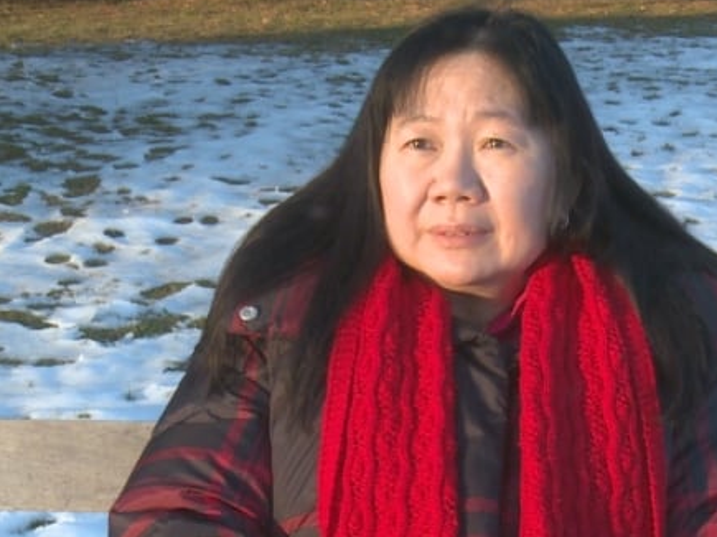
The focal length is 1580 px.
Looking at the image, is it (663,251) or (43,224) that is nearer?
(663,251)

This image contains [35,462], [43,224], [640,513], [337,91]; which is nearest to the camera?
[640,513]

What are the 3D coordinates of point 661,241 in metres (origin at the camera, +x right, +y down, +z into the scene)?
(0.51, -0.05, 2.63)

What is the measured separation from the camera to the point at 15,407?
5.55 meters

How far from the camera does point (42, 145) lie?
10295mm

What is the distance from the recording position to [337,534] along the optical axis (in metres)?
2.38

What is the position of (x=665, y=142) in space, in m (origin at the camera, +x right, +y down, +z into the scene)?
(1.95, -0.80, 10.04)

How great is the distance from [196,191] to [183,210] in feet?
1.32

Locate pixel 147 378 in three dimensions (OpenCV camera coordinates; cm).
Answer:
(-78, 40, 582)

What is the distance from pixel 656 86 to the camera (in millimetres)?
12000

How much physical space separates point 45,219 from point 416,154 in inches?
240

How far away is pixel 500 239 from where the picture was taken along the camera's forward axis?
2491mm

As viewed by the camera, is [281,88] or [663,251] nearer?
[663,251]

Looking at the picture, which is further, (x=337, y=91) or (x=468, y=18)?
(x=337, y=91)

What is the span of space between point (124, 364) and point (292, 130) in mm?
4818

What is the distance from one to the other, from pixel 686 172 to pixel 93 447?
22.6 ft

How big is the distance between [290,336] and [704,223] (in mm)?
5889

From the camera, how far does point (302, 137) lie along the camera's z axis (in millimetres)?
10434

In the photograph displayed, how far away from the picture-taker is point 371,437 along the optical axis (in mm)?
2387

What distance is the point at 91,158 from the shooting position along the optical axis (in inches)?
390

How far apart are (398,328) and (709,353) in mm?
490

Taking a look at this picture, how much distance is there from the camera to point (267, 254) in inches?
104

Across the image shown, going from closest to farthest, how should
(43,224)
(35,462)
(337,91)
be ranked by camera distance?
(35,462), (43,224), (337,91)
